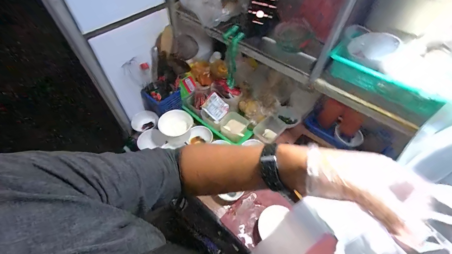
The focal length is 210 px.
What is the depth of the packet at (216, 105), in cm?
77.4
